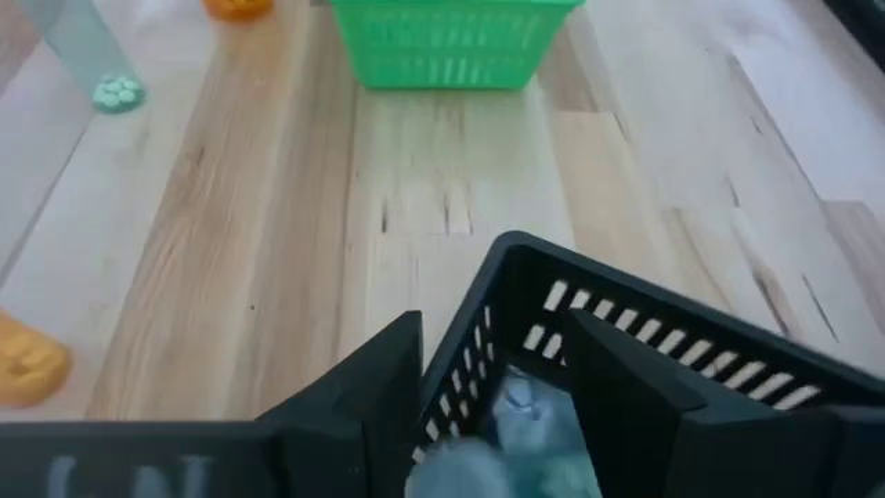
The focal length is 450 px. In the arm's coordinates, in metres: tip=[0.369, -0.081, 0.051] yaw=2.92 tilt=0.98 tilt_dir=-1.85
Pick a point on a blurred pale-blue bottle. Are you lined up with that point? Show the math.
Blurred pale-blue bottle: at (505, 429)
Spot straight below the gripper: (475, 371)
Offset right in the image ≈ 0.013 m
Offset up in the image ≈ -0.009 m
Image right, in the arm's axes = (cos(yaw), sin(yaw)) = (cos(2.92), sin(2.92)) = (-0.976, 0.220)
Image up, in the arm's axes = (-sin(yaw), cos(yaw)) = (-0.220, -0.976)
Move = offset right * image right + offset up * image up = 0.013 * (-0.976, 0.220) + (-0.009) * (-0.220, -0.976) = (-0.011, 0.012) m
Goal = tip + move = (0.369, -0.081) + (-0.011, 0.012) = (0.358, -0.069) m
Distance to move = sqrt((-0.011)^2 + 0.012^2) = 0.016 m
Lined up (within 0.02 m)? 0.016 < 0.02, so yes
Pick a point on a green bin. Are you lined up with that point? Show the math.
Green bin: at (450, 40)
Spot straight below the gripper: (475, 371)
Offset right in the image ≈ -0.010 m
Offset up in the image ≈ 0.149 m
Image right, in the arm's axes = (cos(yaw), sin(yaw)) = (cos(2.92), sin(2.92)) = (-0.976, 0.220)
Image up, in the arm's axes = (-sin(yaw), cos(yaw)) = (-0.220, -0.976)
Move = offset right * image right + offset up * image up = -0.010 * (-0.976, 0.220) + 0.149 * (-0.220, -0.976) = (-0.023, -0.148) m
Goal = tip + move = (0.369, -0.081) + (-0.023, -0.148) = (0.346, -0.229) m
Distance to move = sqrt((-0.023)^2 + (-0.148)^2) = 0.150 m
Lined up (within 0.02 m)? 0.150 >= 0.02, so no
